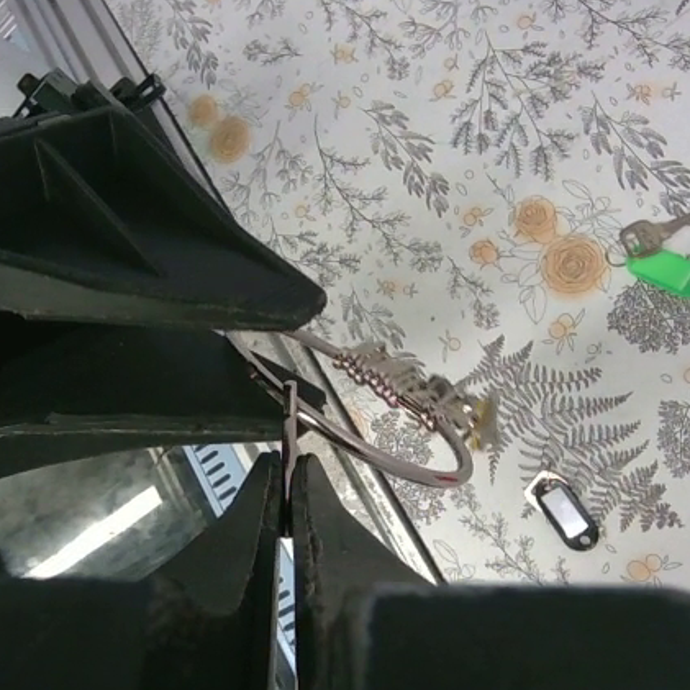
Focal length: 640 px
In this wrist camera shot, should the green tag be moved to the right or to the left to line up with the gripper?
Left
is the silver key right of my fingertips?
Yes
